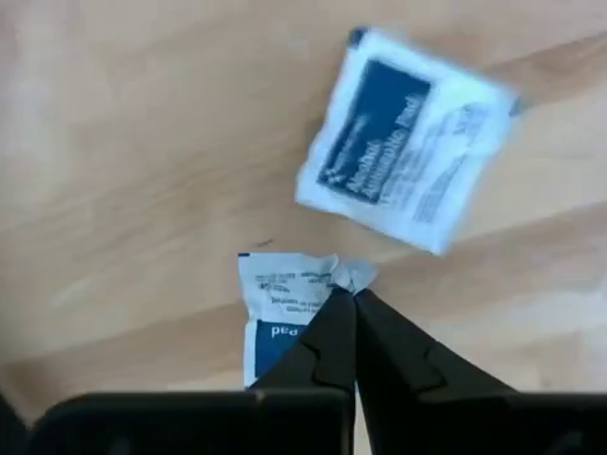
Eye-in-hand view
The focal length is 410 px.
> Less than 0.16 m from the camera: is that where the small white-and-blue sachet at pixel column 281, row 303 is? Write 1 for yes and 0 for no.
1
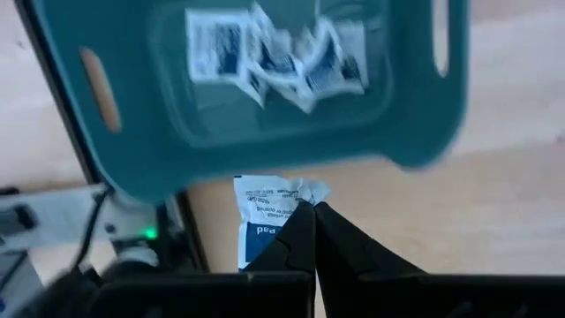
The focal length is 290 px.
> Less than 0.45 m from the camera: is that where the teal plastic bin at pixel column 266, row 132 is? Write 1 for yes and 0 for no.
1
